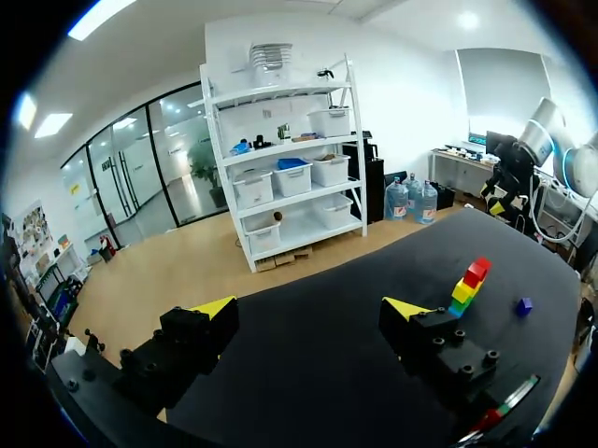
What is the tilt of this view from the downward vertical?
63°
